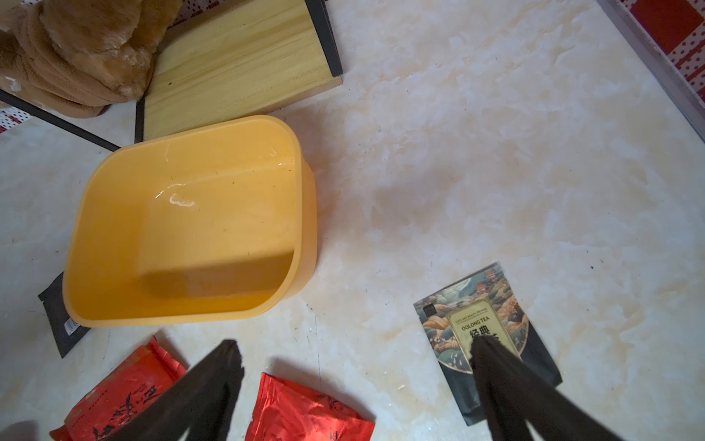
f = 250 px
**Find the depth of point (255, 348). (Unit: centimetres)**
24.7

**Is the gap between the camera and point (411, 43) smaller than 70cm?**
Yes.

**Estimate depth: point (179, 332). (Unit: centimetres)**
27.0

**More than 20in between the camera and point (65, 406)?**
No.

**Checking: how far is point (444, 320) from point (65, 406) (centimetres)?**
42.8

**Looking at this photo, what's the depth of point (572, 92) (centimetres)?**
23.6

